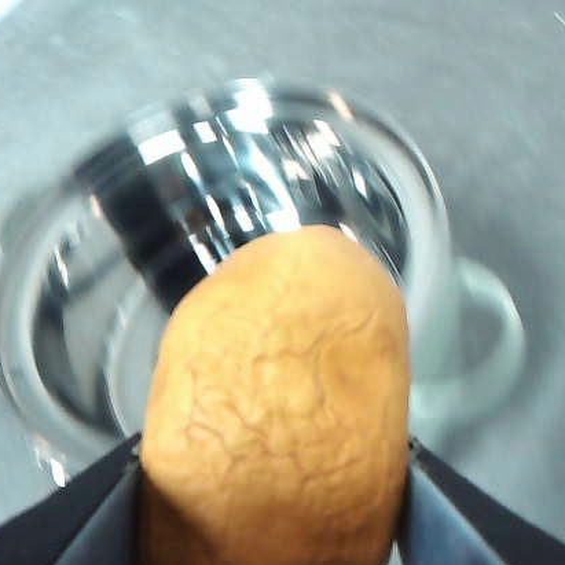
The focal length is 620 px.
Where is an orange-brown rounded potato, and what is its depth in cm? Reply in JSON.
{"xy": [275, 440], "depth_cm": 9.6}
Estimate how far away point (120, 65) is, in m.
0.656
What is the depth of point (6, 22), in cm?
76.6
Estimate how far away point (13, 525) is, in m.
0.088
